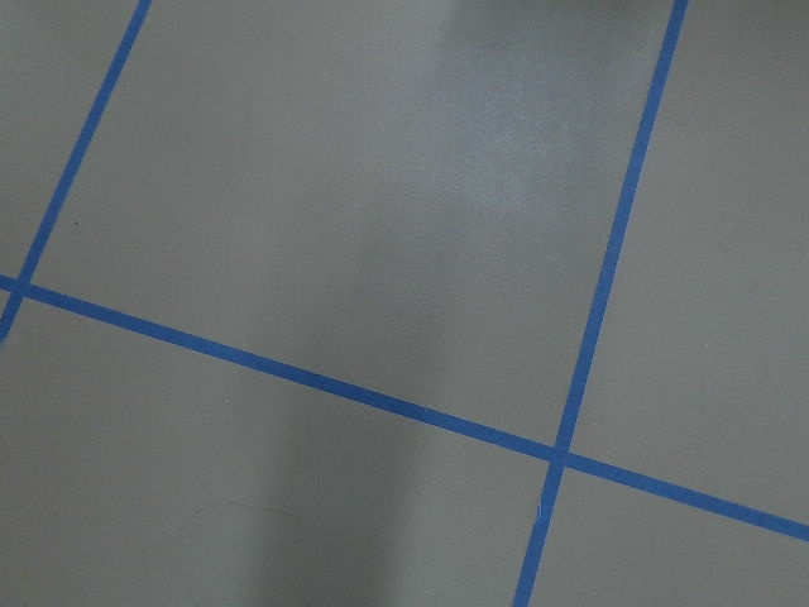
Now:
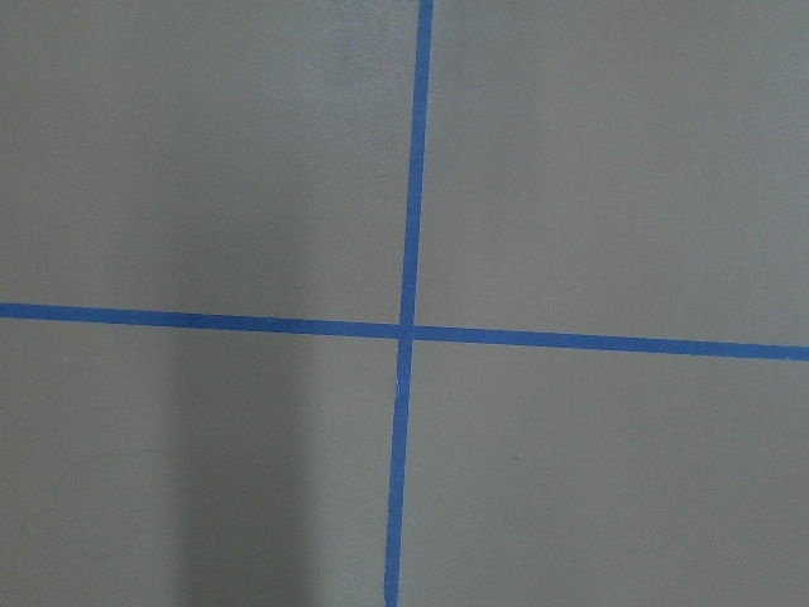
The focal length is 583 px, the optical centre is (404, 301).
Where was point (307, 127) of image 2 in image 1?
[504, 234]
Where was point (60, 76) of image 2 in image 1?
[290, 141]
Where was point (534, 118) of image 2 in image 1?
[730, 273]
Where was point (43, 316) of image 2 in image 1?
[217, 354]
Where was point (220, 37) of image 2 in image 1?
[442, 136]
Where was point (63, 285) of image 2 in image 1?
[243, 329]
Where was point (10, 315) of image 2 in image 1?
[188, 346]
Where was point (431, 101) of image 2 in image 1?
[629, 236]
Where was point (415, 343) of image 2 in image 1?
[566, 470]
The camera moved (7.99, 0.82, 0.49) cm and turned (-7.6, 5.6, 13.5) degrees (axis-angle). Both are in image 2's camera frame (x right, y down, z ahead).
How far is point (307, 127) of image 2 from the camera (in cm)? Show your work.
In image 1: (504, 234)
Lens distortion: small
Corrected for the turn = (504, 234) rotated by (7.6, -5.6, -13.5) degrees = (421, 140)
Disparity in x = 421 − 307 = 114 px
Pixels from centre = 421 − 404 = 17 px
Depth = (focal length × move right − pixels from centre × move ahead) ÷ disparity = (583 × 7.99 − 17 × 0.49) ÷ 114 = (4658.17 − 8.33) ÷ 114 = 4649.84 ÷ 114 = 40.8 cm
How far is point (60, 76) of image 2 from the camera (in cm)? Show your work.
In image 1: (290, 141)
Lens distortion: small
Corrected for the turn = (290, 141) rotated by (7.6, -5.6, -13.5) degrees = (177, 90)
Disparity in x = 177 − 60 = 117 px
Pixels from centre = 177 − 404 = -227 px
Depth = (focal length × move right − pixels from centre × move ahead) ÷ disparity = (583 × 7.99 − (-227) × 0.49) ÷ 117 = (4658.17 − (-111.23)) ÷ 117 = 4769.4 ÷ 117 = 40.8 cm
